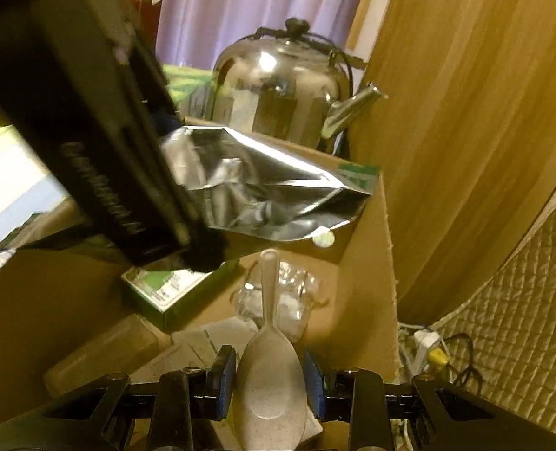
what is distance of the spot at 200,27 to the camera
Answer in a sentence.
Along the camera's viewing axis, the spot at 200,27 is 121.4 cm out.
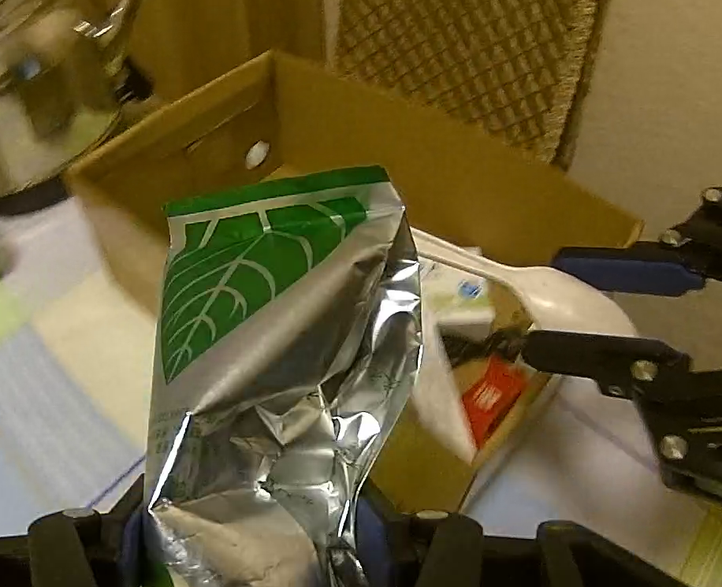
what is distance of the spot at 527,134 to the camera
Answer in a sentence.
Along the camera's viewing axis, the spot at 527,134 is 83.4 cm out.
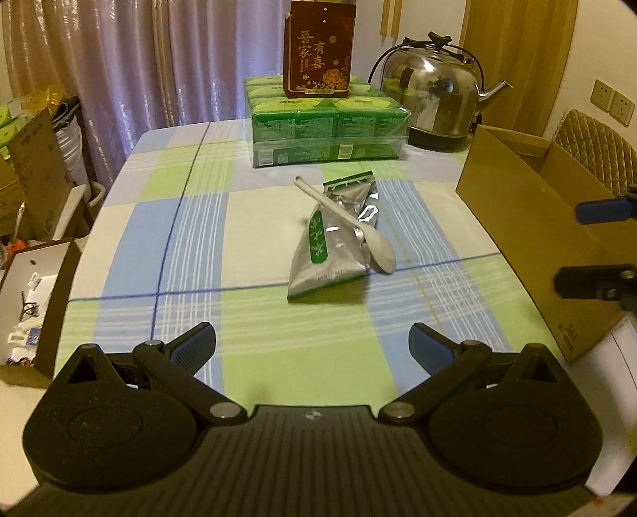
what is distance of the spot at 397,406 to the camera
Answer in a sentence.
Along the camera's viewing axis, the spot at 397,406 is 6.1 cm out.
